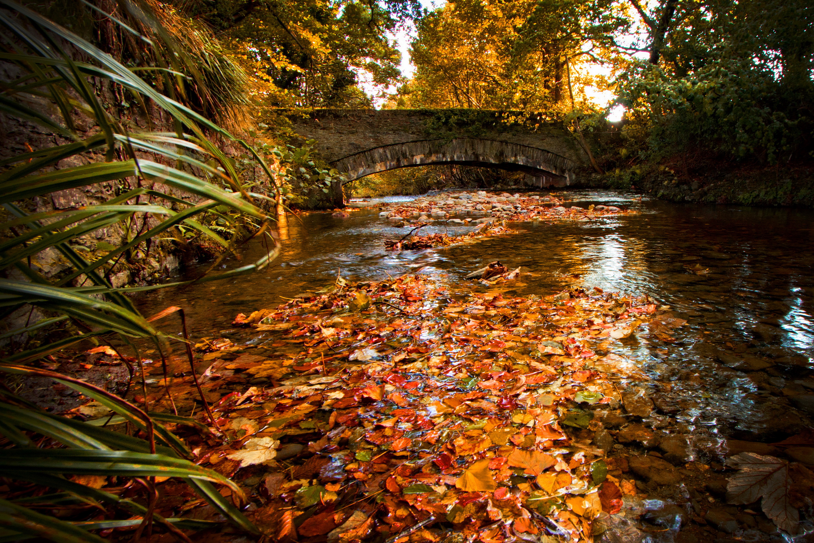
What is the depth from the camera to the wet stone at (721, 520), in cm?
83.4
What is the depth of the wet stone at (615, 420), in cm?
116.8
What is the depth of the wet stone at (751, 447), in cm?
103.2
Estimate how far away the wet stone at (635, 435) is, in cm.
110.1
